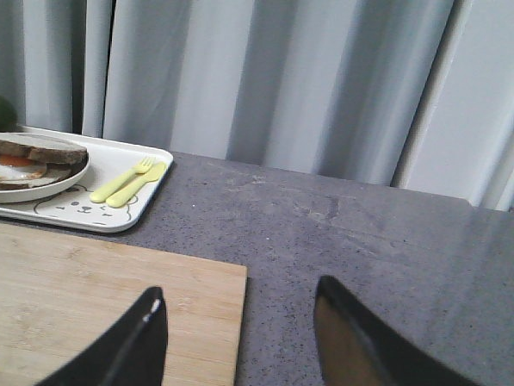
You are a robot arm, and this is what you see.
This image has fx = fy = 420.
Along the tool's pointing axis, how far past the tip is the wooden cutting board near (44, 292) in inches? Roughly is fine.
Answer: 9 inches
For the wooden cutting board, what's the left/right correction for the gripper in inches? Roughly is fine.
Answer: 7 inches to the left
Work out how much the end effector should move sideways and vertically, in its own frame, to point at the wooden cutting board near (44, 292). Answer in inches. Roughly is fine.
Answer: 7 inches to the left and 5 inches down
